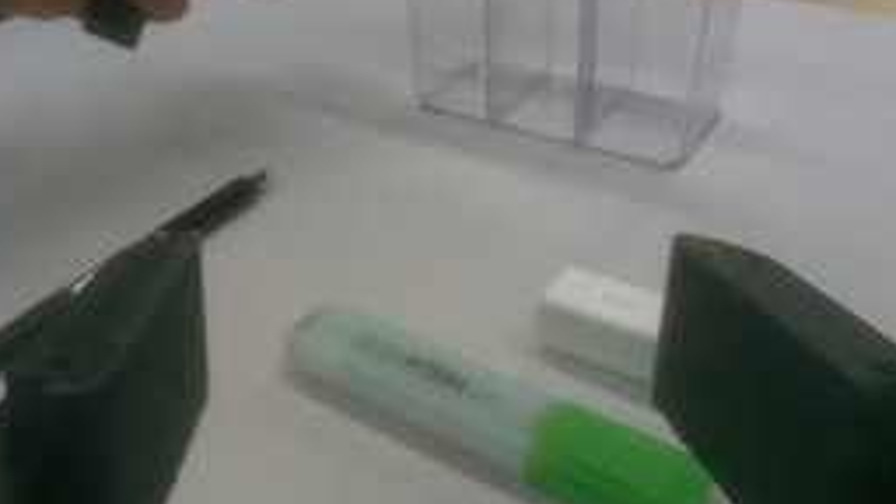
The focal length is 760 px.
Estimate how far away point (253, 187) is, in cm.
31.1
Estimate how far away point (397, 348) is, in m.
0.217
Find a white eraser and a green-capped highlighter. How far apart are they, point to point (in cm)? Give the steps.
White eraser: pixel (596, 309), depth ≈ 21.2 cm
Green-capped highlighter: pixel (624, 477), depth ≈ 17.6 cm
Gap in the image plane ≈ 3.6 cm
Depth gap = 21.2 - 17.6 = 3.6 cm
Total distance = √(gap in the image plane² + depth gap²) = √(3.6² + 3.6²) = 5.1 cm
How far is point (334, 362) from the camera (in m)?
0.218
